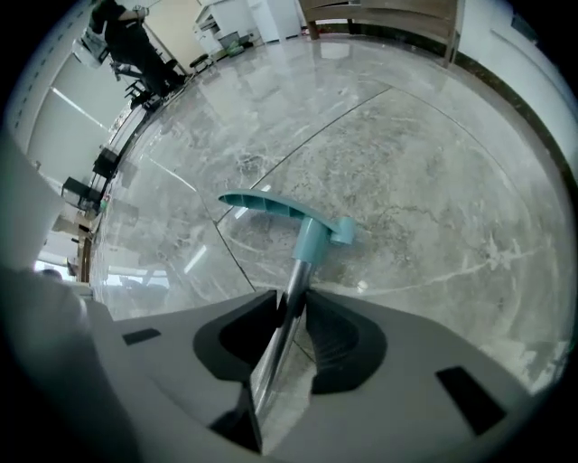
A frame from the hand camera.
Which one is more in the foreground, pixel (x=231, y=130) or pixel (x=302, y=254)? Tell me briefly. Going with pixel (x=302, y=254).
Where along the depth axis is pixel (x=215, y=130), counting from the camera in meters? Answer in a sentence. It's 0.232 meters away.
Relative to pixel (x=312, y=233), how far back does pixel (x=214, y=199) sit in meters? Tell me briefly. About 0.070 meters.
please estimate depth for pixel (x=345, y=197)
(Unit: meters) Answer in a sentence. It's about 0.128 meters away.
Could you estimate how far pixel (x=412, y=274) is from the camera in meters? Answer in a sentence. I'd estimate 0.095 meters.
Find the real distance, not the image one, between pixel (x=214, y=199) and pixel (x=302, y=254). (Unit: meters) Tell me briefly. Looks like 0.149 meters.
